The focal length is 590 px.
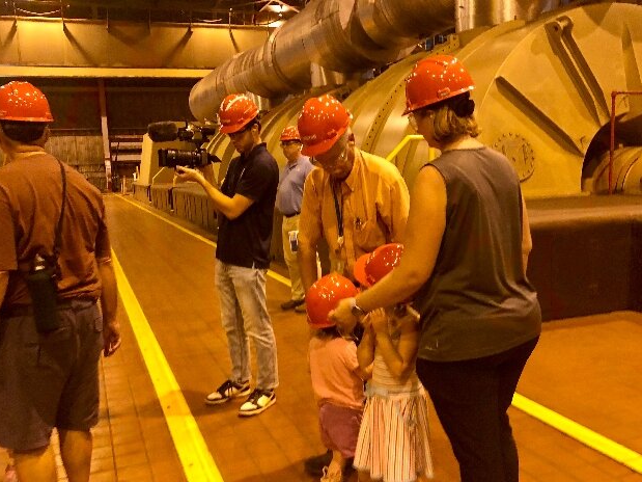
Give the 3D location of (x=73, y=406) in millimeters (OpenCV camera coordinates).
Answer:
(-1039, 693, 2464)

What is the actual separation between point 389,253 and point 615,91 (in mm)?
5056

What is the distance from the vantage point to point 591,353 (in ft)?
14.9

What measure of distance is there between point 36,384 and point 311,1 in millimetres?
9445

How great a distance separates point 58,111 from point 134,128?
351 centimetres

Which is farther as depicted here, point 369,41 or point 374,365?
point 369,41

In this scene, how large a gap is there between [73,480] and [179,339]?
299cm

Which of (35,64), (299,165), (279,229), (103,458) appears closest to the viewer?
(103,458)

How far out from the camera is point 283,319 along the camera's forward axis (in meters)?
6.01

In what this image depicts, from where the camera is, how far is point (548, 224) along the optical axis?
495 cm

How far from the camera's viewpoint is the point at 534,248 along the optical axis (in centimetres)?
502

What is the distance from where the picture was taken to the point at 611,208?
533 centimetres

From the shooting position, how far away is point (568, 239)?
5088 mm

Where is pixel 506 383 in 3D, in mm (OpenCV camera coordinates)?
(626, 481, 1993)

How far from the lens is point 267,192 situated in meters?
3.66

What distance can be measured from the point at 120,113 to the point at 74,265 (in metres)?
29.0

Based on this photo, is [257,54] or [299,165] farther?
[257,54]

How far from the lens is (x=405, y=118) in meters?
7.00

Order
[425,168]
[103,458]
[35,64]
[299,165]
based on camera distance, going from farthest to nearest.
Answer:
[35,64] → [299,165] → [103,458] → [425,168]

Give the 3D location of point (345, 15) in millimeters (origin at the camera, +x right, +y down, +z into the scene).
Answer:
(372, -3378, 8830)

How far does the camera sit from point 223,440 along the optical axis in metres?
3.52

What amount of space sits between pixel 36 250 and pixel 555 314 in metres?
4.39

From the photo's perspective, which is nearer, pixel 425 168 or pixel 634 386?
pixel 425 168
